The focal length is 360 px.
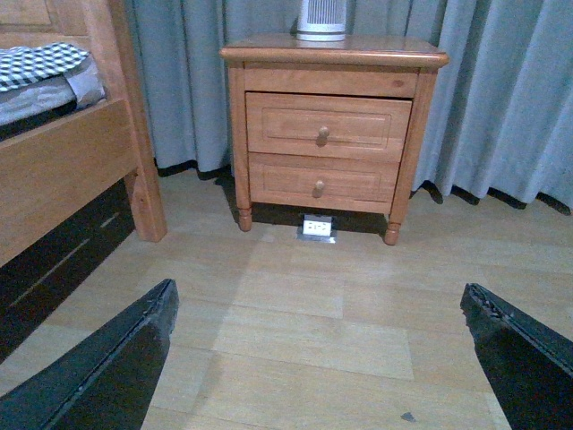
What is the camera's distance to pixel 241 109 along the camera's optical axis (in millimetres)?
849

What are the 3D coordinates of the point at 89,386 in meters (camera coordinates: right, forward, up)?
(-0.036, 0.064, -0.030)

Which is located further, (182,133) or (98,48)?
(182,133)

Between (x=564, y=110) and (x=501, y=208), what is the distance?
353 mm

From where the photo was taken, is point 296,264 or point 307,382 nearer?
point 307,382

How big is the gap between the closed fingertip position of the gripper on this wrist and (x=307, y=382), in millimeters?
605

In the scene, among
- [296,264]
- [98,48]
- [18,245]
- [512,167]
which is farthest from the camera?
[512,167]

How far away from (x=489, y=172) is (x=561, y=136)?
0.204m

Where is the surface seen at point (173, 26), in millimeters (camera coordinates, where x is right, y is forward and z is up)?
(-342, 1072, 586)

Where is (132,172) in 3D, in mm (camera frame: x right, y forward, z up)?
(-373, 867, 116)

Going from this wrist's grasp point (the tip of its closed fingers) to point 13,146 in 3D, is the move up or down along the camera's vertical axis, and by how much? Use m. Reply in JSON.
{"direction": "up", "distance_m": 0.133}

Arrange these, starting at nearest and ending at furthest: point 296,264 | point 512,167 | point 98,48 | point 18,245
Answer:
point 18,245 → point 98,48 → point 296,264 → point 512,167

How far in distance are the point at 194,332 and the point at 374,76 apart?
657 mm

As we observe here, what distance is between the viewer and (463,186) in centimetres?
120.6

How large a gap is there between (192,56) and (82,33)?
373 mm

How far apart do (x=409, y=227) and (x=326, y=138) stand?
0.411 meters

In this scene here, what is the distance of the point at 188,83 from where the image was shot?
1163 millimetres

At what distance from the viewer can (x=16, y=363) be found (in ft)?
2.150

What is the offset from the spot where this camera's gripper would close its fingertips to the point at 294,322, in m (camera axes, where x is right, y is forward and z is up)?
(0.008, 0.655, -0.196)

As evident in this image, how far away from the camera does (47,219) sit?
608 millimetres

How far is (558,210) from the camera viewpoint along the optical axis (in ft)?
3.894

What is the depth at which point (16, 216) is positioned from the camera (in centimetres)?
55.5

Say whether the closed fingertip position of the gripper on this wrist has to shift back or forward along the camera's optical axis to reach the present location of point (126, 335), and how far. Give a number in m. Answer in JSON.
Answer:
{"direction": "back", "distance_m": 0.026}

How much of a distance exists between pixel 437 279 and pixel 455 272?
0.063 metres

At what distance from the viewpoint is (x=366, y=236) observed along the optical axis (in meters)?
1.027

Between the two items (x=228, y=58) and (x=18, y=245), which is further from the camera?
(x=228, y=58)

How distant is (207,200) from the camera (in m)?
1.197
